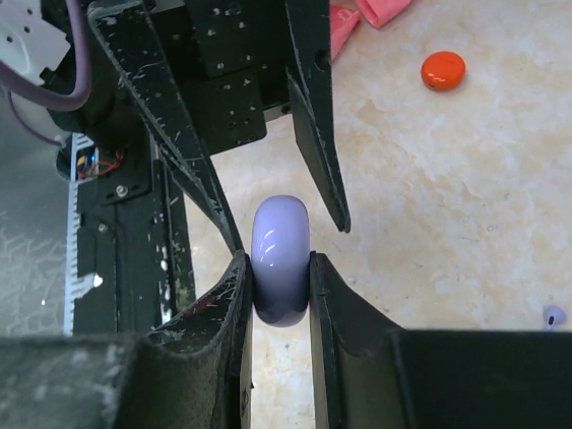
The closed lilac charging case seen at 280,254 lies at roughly 0.128 meters from the camera.
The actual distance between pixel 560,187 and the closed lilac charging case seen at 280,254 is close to 0.373 meters.
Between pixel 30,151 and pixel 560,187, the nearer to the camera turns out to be pixel 560,187.
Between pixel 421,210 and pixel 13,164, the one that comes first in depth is pixel 421,210.
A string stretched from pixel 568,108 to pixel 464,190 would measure 0.147 meters.
